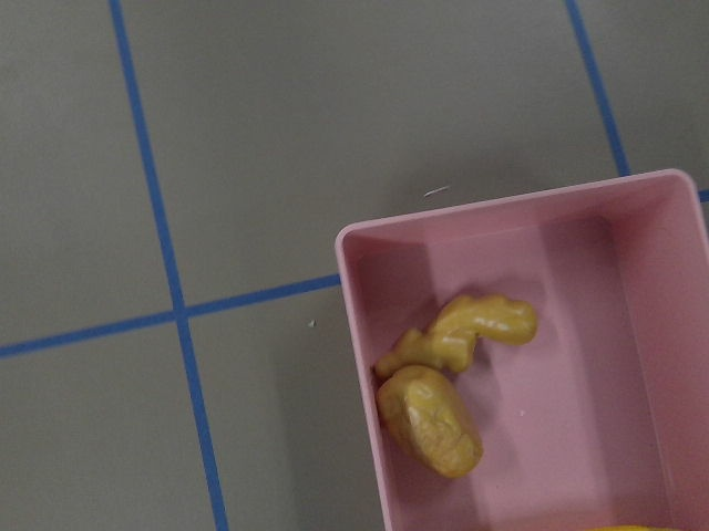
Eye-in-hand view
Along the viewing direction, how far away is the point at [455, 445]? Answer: about 36.4 centimetres
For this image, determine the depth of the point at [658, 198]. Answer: about 36.2 centimetres
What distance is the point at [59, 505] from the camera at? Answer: about 43.4 centimetres
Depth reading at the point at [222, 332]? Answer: about 44.6 centimetres
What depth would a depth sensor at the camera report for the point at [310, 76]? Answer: about 47.1 centimetres
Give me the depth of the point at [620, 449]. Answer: about 41.4 centimetres
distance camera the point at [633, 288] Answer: about 41.7 centimetres
